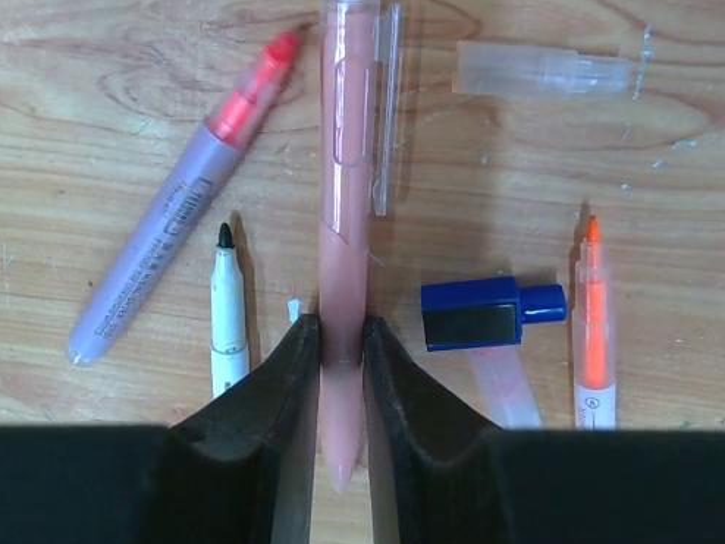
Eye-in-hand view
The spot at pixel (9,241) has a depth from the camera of 14.7 cm.
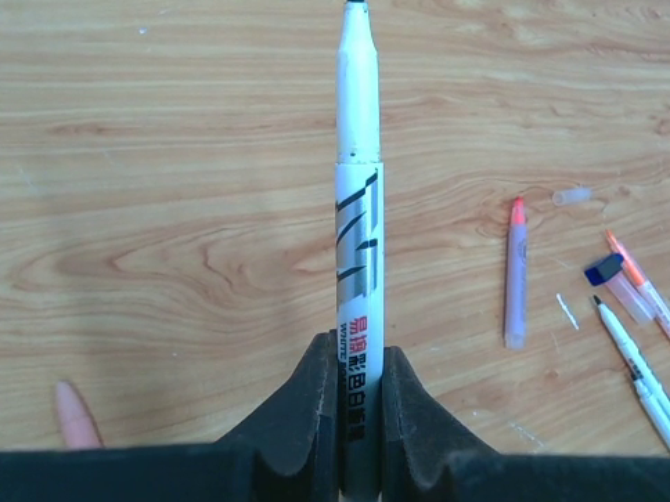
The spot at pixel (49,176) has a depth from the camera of 24.8 cm.
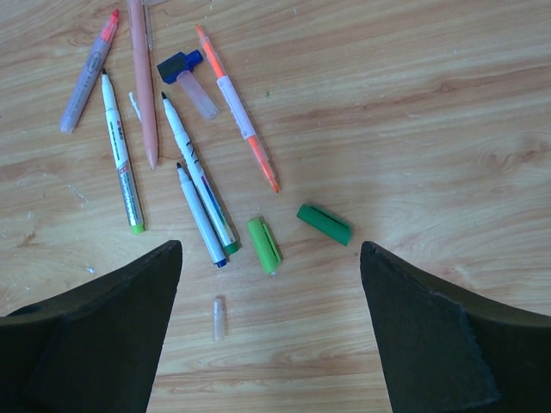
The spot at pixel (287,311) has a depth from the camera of 26.2 cm.
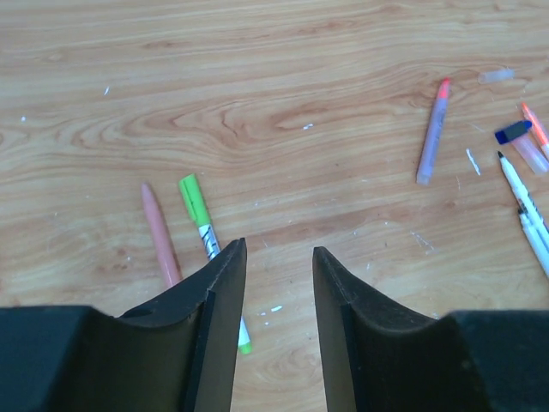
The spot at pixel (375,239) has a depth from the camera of 28.0 cm.
